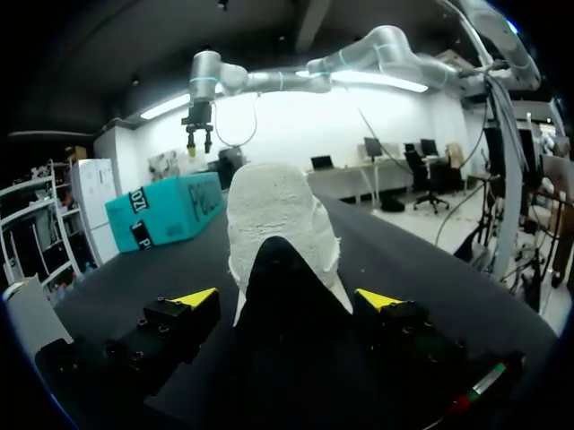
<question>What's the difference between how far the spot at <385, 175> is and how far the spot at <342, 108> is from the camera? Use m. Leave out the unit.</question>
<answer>0.52</answer>
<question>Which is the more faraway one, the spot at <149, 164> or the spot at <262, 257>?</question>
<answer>spot at <149, 164></answer>
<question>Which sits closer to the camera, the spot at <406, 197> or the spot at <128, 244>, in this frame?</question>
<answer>spot at <128, 244></answer>
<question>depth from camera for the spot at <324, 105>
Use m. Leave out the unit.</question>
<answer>2.94</answer>
